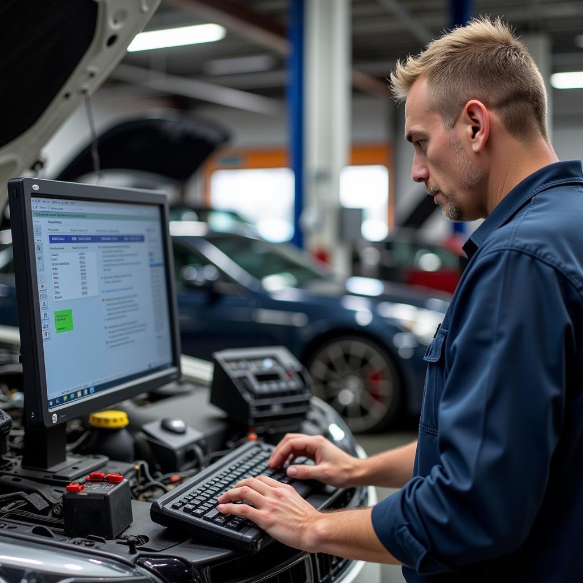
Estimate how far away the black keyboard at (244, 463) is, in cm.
127.6
